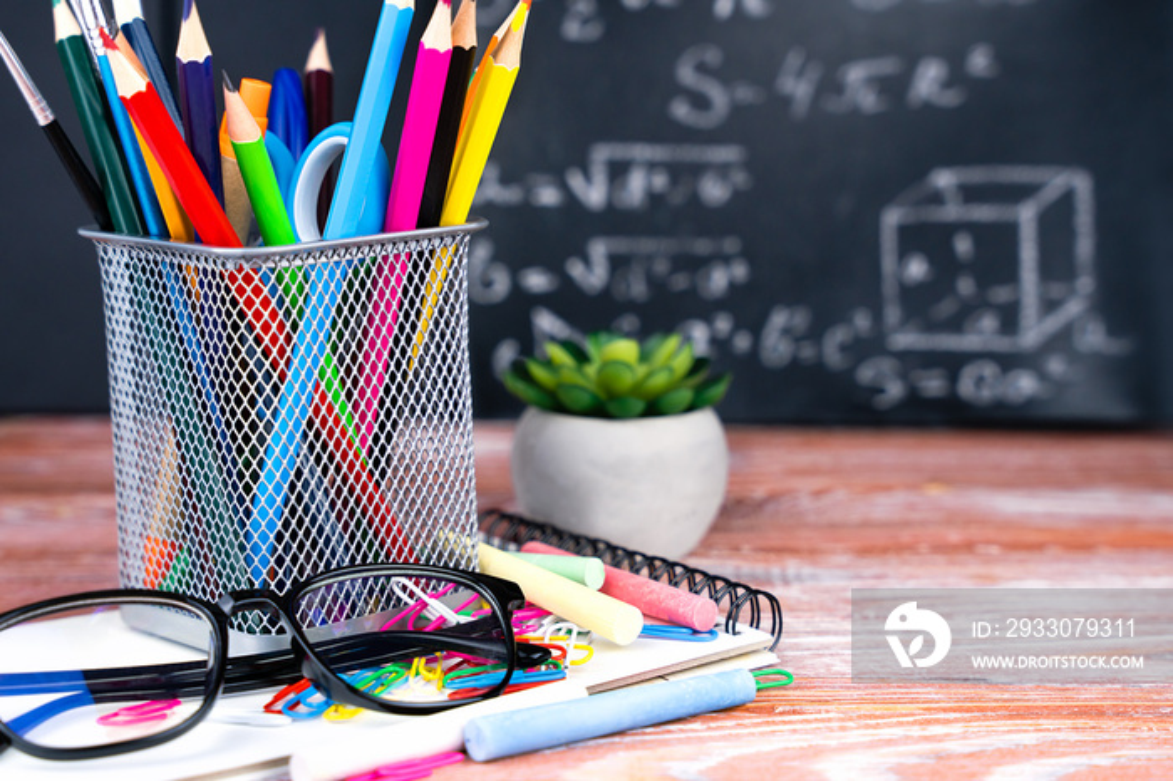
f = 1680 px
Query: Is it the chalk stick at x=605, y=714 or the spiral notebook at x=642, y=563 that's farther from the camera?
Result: the spiral notebook
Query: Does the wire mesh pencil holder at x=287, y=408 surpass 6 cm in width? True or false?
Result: true
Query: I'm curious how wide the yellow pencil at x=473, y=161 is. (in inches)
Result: around 0.3 in
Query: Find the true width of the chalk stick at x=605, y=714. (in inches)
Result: around 0.4 in
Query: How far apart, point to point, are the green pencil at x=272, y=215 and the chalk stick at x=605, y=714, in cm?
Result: around 14.3 cm
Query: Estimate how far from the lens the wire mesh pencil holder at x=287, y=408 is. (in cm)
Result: around 41.2 cm
